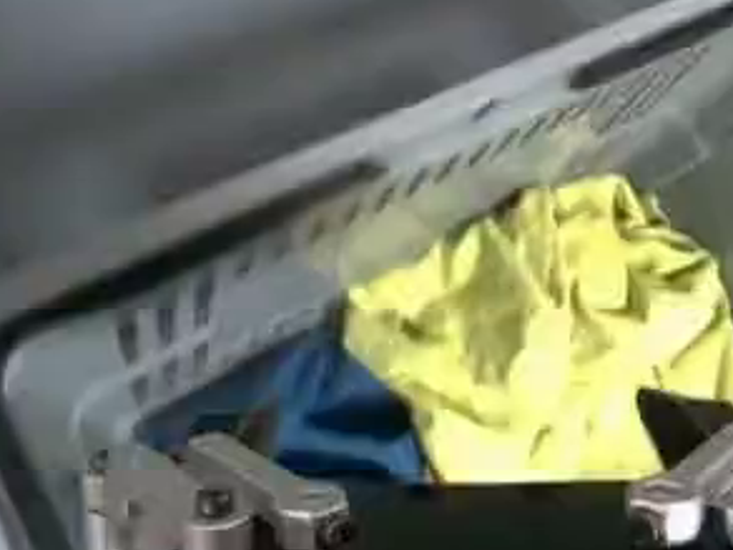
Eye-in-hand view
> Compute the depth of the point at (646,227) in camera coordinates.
Somewhere near 19.9in.
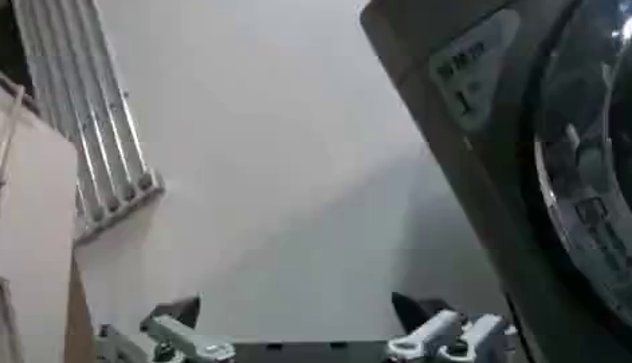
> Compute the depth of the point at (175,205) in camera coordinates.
Somewhere near 66.2in.
